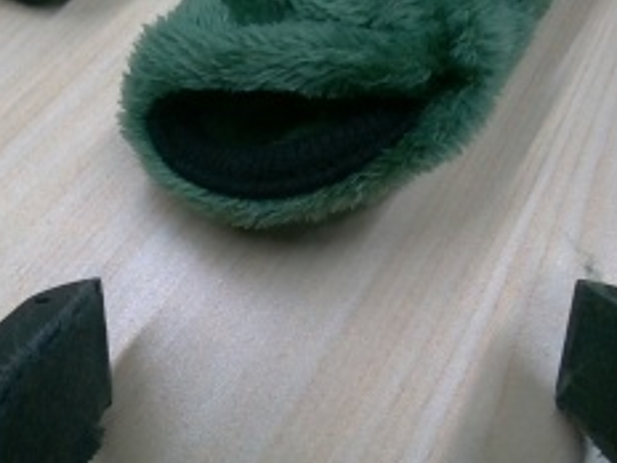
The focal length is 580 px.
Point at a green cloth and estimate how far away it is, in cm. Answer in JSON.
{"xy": [317, 73], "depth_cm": 9.1}
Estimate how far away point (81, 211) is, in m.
0.12
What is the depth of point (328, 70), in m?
0.09
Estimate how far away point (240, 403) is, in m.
0.10
